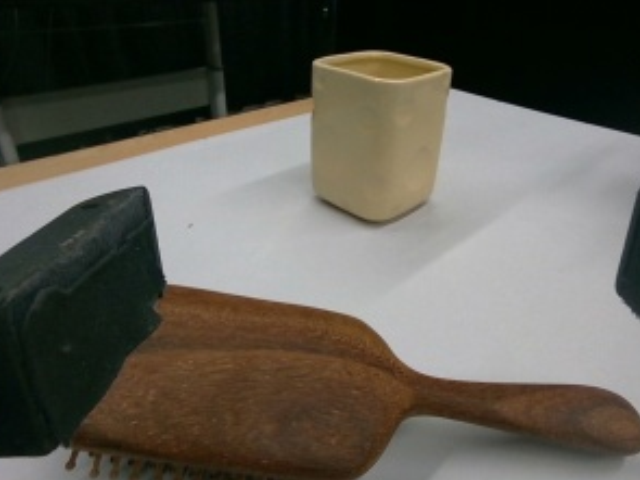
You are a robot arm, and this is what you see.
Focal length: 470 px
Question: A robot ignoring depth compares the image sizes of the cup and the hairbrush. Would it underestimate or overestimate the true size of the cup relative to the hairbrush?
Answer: underestimate

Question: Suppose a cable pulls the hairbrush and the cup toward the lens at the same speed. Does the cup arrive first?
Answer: no

